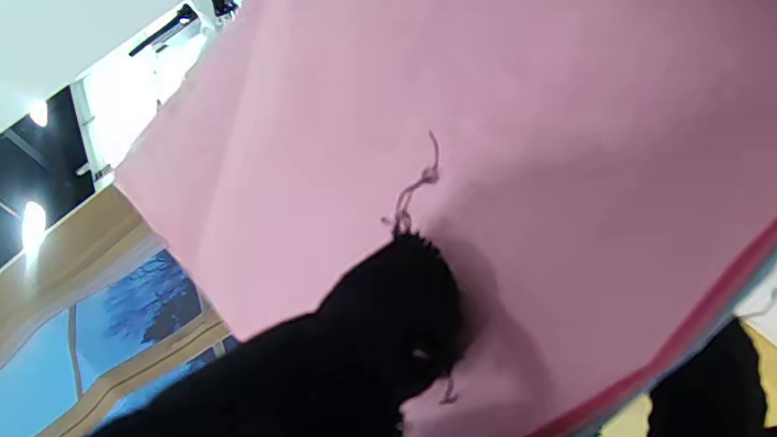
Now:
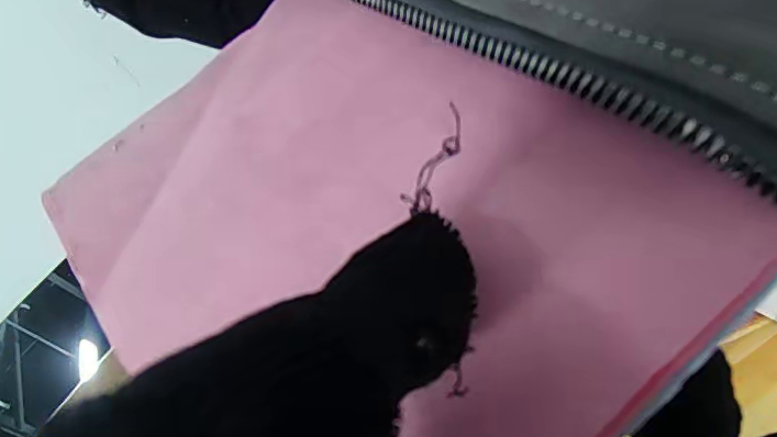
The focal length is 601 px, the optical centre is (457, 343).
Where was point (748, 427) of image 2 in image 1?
hidden
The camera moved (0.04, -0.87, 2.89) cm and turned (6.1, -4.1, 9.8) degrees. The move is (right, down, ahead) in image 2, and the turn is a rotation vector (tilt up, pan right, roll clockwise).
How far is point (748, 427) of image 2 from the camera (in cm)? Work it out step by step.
Match in image 1: hidden, so can't triangulate
Depth by eye ≈ 48.7 cm
